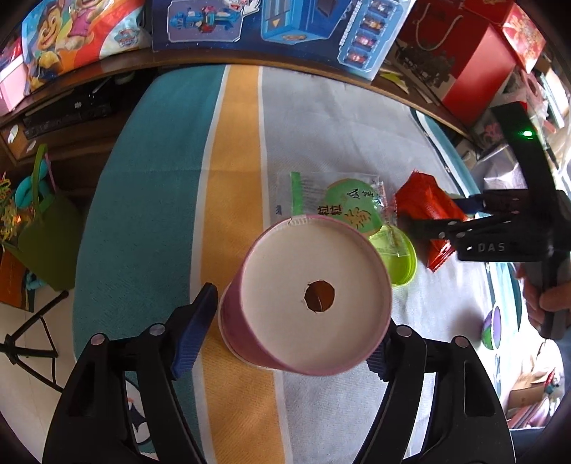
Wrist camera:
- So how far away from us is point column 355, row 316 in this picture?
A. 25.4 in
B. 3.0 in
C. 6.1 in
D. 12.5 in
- B.
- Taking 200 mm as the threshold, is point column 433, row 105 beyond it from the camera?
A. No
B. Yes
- B.
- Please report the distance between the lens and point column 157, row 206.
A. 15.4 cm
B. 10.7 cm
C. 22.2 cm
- A.
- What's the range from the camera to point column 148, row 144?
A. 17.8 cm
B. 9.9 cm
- A.
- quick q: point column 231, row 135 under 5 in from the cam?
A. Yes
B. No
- B.
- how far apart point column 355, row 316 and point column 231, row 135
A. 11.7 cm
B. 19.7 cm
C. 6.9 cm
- B.
